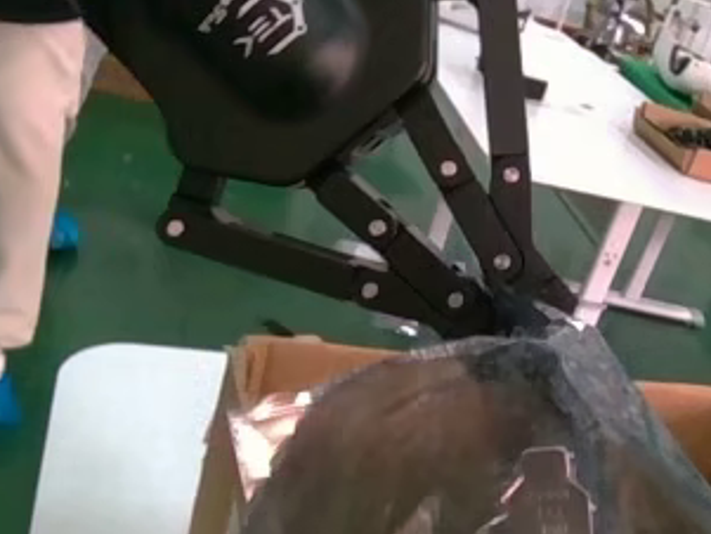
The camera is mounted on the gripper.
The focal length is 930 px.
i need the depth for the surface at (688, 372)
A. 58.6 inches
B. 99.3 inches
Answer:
B
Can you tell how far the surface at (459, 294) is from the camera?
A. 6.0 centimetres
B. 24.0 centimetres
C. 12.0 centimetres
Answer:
B
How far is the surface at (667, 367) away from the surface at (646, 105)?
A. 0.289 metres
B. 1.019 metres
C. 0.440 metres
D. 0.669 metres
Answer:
B
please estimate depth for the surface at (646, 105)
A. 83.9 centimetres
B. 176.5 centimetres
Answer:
B
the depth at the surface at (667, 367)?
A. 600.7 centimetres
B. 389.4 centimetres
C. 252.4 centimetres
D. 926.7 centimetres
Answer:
C
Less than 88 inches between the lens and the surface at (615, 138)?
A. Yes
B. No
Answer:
A
